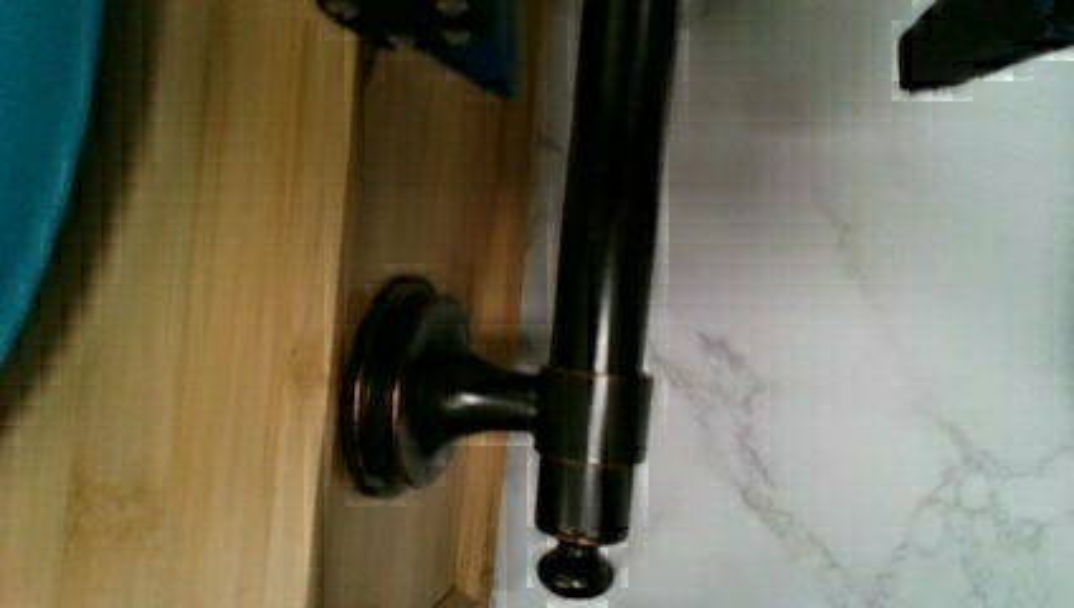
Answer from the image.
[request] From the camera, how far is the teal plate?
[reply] Around 14cm.
